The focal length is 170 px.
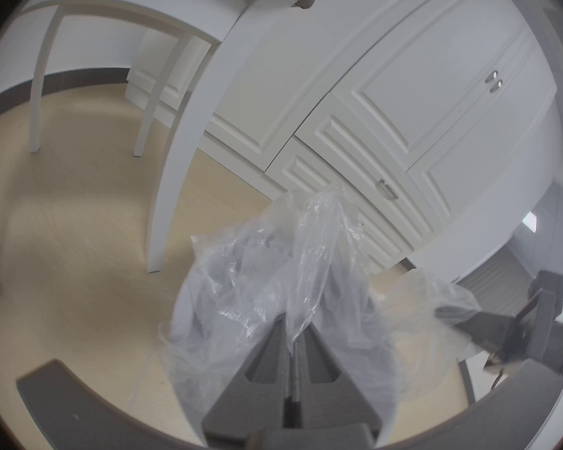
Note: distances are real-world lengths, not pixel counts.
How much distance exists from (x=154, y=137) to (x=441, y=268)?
251.2cm

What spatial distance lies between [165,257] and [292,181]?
1.631ft

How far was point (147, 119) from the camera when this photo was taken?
0.346m

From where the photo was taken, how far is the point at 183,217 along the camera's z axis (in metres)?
0.393

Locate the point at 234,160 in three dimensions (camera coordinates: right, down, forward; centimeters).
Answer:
(-18.3, -25.2, 64.3)

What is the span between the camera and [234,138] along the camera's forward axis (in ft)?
1.922

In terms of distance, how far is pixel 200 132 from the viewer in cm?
14.1

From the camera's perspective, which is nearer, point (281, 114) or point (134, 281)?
point (134, 281)

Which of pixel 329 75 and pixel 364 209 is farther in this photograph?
pixel 364 209

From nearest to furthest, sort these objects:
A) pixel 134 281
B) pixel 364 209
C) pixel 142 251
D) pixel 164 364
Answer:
pixel 164 364
pixel 134 281
pixel 142 251
pixel 364 209

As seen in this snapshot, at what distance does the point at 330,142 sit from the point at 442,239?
155.7cm

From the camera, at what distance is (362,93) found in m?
0.432

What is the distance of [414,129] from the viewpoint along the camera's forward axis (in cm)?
45.3

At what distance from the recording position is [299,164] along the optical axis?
0.606 m

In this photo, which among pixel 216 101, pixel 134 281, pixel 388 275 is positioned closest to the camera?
pixel 216 101

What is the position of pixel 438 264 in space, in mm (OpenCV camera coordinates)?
(1659, 413, 1379)

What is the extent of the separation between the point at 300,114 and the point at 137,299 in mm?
637

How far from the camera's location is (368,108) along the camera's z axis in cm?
45.5

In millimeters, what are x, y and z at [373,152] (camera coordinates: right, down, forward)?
(316, -253, 523)

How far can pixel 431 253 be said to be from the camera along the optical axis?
1.322 m

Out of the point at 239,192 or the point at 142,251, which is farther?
the point at 239,192

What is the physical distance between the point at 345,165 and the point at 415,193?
1.036ft

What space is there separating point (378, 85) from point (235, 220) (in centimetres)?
62.5
